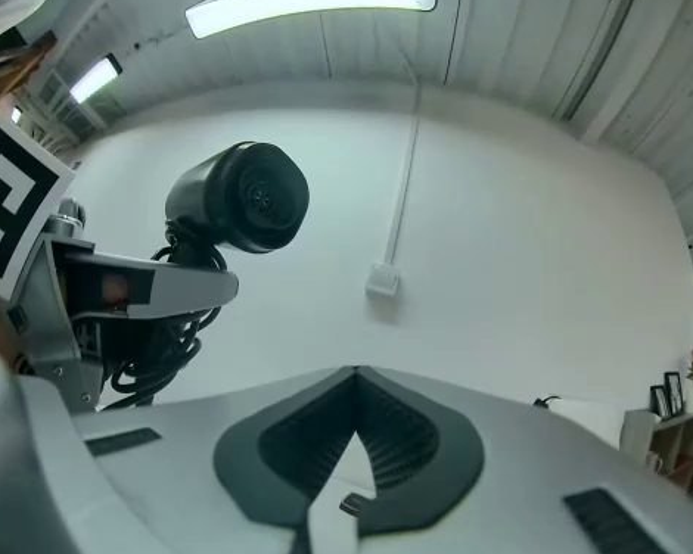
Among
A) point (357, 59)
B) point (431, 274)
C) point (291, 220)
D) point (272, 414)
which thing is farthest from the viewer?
point (357, 59)

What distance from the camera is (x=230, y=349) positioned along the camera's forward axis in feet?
2.076

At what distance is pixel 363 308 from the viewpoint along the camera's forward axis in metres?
0.629

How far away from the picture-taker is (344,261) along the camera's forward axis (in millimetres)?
677

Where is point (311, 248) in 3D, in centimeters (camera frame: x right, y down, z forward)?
(-11.1, -9.1, 70.2)

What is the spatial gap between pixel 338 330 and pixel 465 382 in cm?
37.4

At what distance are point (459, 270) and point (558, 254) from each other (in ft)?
1.326

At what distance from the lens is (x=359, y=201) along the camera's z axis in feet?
2.418

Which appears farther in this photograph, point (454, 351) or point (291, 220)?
point (454, 351)

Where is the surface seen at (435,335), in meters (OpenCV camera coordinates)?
(0.243, 0.164, 0.585)

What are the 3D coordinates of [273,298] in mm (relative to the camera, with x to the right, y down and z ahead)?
(-222, 67, 668)

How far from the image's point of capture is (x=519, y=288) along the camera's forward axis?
0.587 m

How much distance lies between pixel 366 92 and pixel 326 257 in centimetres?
97.3

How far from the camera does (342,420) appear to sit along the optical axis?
9.9cm

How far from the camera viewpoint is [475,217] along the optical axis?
67.2 cm

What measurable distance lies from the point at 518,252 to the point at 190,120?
194.0cm

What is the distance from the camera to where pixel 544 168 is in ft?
2.299

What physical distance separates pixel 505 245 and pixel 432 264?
268 mm

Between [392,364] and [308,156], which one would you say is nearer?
[392,364]

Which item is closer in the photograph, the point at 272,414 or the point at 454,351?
the point at 272,414

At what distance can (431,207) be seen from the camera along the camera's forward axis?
70.1cm

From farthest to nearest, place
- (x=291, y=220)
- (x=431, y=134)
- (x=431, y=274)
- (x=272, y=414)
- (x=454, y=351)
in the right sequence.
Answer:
1. (x=431, y=134)
2. (x=431, y=274)
3. (x=454, y=351)
4. (x=291, y=220)
5. (x=272, y=414)

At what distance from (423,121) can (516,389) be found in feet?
3.589
